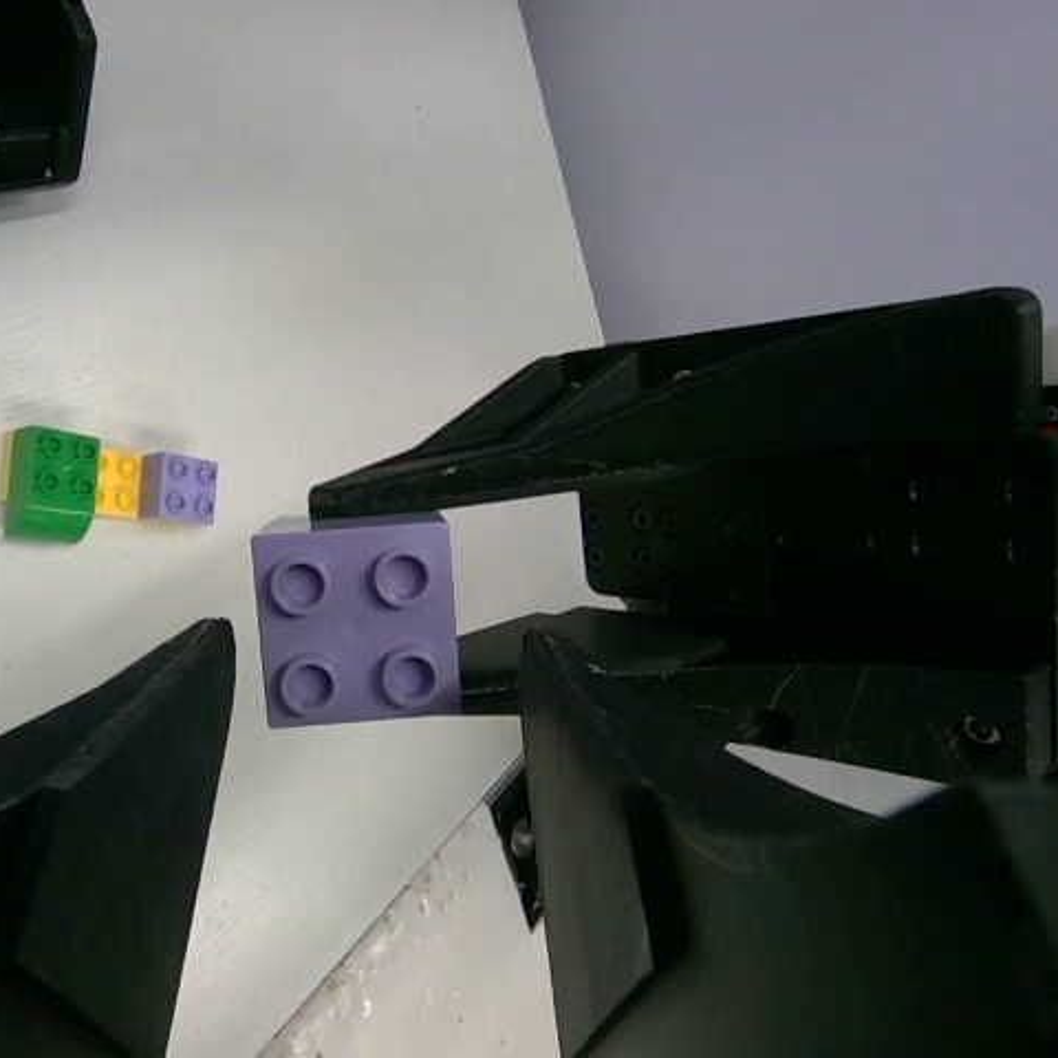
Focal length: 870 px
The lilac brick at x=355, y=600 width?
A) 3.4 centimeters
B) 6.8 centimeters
A)
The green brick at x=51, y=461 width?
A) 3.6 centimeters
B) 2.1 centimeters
A)
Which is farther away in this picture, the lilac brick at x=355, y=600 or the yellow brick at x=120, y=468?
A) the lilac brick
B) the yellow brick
B)
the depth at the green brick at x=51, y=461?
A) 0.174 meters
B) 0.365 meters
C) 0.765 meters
B)
